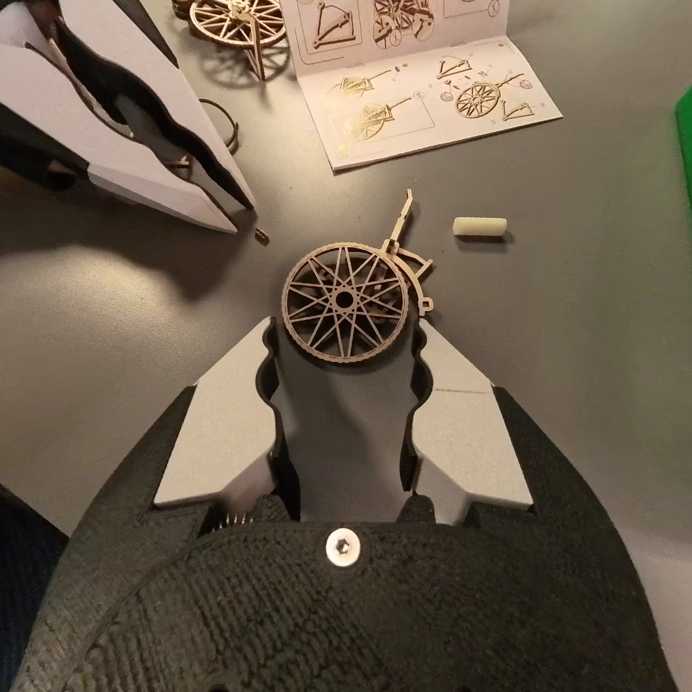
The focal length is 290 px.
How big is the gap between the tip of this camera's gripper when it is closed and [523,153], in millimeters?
166

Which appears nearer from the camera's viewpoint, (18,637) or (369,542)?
(369,542)

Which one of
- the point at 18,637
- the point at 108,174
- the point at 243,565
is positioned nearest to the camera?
the point at 243,565

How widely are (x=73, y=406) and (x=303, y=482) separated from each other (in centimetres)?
11.9

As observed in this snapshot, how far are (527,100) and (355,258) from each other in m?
0.176

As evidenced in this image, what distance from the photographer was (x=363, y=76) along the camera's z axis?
206mm

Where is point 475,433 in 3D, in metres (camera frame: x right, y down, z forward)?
(0.034, 0.023, 0.075)

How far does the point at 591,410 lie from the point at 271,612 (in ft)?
0.545

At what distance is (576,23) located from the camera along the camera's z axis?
22.6 cm

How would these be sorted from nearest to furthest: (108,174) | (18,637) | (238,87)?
1. (108,174)
2. (18,637)
3. (238,87)

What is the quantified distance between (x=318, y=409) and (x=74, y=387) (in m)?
0.122

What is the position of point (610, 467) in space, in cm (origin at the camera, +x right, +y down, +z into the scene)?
(12.4, 5.7, 13.6)

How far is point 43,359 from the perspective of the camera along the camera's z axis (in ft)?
0.484

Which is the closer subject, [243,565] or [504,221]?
[243,565]

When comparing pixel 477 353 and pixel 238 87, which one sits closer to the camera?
pixel 477 353

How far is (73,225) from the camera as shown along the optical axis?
0.170 metres

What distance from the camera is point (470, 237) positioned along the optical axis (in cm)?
17.1

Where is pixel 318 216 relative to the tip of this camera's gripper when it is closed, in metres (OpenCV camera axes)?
(-0.016, -0.064, 0.021)

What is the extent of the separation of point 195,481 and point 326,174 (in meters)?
0.183

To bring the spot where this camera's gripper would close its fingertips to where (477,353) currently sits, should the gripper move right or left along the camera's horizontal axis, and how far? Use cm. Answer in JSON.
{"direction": "right", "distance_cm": 6.9}

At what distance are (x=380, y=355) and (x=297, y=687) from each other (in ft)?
0.401

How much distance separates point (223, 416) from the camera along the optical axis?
8.1cm

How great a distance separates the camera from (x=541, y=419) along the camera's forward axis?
0.142 meters

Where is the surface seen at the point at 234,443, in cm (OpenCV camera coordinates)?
(-2.8, 2.5, 7.3)

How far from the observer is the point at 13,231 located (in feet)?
0.552

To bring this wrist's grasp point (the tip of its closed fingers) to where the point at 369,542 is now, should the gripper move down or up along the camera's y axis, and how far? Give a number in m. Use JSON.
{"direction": "down", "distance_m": 0.048}

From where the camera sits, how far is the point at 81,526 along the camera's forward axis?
0.057 metres
